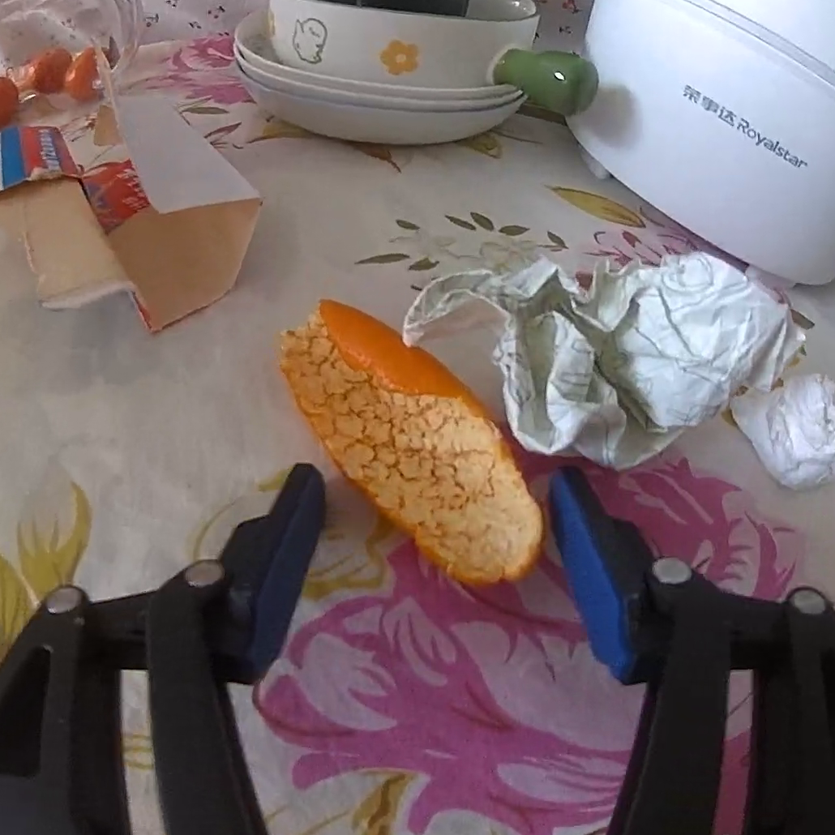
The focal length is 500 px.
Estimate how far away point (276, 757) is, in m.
0.078
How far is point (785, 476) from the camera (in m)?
0.141
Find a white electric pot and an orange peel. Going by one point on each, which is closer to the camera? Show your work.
White electric pot: pixel (774, 73), depth ≈ 14.8 cm
Orange peel: pixel (396, 421), depth ≈ 12.2 cm
Compare the depths: 12.2 < 14.8
Closer: orange peel
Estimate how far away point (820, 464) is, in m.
0.131
